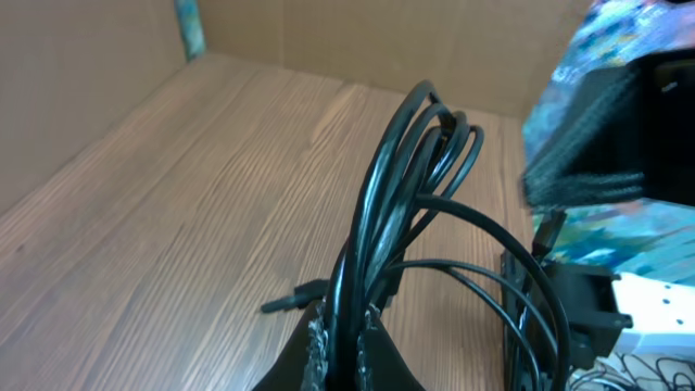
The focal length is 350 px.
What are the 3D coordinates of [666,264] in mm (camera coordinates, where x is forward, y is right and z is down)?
(1049, 954, 204)

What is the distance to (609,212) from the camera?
0.979 metres

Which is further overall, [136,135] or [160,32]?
[160,32]

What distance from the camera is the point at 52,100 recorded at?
563mm

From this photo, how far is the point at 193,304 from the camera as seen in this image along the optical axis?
0.462m

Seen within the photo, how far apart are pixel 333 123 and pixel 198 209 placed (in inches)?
12.94

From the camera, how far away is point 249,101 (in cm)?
77.6

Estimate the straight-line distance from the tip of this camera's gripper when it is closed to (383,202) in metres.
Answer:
0.034

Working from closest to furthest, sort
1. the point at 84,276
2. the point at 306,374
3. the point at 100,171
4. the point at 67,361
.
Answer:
the point at 306,374 → the point at 67,361 → the point at 84,276 → the point at 100,171

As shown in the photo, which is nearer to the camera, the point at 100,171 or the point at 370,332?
the point at 370,332

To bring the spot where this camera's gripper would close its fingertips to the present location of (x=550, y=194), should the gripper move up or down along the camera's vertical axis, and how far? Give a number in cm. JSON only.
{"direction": "up", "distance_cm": 3.4}

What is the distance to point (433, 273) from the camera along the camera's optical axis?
1.730ft

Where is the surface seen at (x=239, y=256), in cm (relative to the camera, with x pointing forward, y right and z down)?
(51.5, -16.0, 8.8)

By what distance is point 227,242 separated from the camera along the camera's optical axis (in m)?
0.530

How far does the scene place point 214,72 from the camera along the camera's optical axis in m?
0.846

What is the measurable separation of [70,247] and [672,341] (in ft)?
2.325

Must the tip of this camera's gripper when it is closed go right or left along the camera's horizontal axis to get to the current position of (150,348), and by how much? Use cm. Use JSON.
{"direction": "left", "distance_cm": 23.8}

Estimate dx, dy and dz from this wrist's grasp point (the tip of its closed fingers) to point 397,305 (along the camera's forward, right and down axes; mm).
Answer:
(392, 69, 117)

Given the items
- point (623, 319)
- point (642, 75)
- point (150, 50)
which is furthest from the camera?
point (150, 50)

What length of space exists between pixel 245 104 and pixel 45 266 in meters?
0.455

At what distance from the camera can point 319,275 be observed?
50.7 cm

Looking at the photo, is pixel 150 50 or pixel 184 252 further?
pixel 150 50

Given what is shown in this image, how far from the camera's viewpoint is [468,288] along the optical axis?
1.687 feet

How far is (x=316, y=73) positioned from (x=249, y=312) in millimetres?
617

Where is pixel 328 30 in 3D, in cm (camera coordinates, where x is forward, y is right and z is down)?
(78.8, -4.5, -37.1)

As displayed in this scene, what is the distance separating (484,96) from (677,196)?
0.695m

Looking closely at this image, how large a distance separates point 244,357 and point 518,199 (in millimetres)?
524
